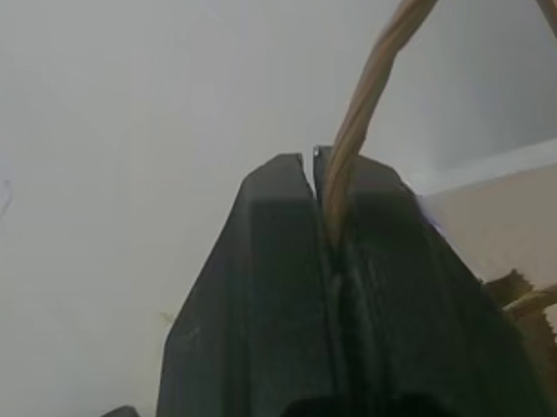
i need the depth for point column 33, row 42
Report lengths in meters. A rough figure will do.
0.75 m
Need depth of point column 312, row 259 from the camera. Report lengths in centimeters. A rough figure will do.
7 cm
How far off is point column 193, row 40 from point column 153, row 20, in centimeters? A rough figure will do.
5 cm
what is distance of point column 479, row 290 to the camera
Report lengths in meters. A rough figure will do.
0.07 m
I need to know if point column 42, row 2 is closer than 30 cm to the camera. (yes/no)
no
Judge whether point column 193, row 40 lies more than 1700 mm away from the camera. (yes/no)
no
